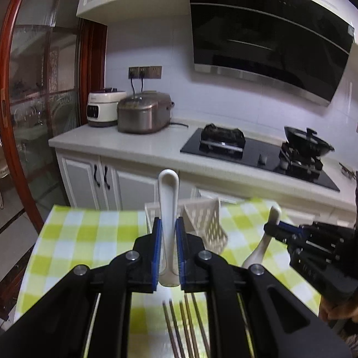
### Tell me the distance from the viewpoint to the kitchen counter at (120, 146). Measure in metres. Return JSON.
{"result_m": 0.693}

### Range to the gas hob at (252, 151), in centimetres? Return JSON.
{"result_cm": 75.8}

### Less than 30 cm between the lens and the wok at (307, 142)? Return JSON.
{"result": false}

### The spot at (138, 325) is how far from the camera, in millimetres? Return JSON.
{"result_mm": 215}

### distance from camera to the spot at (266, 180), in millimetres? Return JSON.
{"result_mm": 551}

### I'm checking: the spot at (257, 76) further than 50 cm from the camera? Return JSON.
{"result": true}

